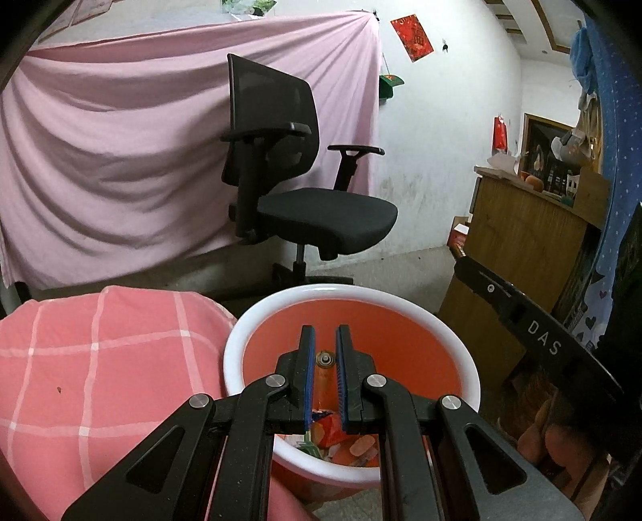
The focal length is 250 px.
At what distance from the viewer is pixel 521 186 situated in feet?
1.684

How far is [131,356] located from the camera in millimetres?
164

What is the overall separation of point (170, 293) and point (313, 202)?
1.726ft

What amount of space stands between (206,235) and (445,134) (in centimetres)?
172.5

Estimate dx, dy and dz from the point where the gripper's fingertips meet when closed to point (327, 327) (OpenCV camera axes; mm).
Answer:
(7, 48, 220)

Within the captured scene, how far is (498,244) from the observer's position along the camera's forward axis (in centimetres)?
63.0

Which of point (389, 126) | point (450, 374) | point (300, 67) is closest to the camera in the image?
point (450, 374)

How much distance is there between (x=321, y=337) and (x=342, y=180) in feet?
2.519

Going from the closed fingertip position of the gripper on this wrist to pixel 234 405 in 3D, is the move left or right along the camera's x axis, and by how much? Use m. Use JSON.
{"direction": "left", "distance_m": 0.028}

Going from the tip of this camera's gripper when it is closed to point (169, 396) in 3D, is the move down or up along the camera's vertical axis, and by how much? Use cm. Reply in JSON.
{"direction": "down", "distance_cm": 6.2}

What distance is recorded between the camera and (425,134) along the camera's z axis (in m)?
1.364

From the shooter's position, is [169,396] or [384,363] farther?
[384,363]

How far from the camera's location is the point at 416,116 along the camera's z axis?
1.256 metres

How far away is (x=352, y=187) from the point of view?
3.835 feet

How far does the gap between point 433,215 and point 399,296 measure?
3.032ft

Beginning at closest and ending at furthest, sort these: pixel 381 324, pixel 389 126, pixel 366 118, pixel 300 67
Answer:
pixel 381 324
pixel 300 67
pixel 366 118
pixel 389 126

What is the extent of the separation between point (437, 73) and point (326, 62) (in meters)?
0.963

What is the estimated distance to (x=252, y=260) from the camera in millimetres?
1151

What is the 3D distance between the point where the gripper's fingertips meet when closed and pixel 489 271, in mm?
116

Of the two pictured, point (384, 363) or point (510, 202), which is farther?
point (510, 202)

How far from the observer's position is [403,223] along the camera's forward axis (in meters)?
1.643

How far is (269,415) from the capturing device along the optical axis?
6.4 cm

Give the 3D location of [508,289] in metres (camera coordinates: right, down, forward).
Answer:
(0.094, 0.010, 0.098)

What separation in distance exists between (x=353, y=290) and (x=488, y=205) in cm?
60.7

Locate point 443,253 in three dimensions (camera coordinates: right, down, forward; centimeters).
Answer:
(105.2, -14.3, 196.4)

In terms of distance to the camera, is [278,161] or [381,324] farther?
[278,161]

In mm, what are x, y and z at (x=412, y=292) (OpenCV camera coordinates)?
(512, 128, 1336)
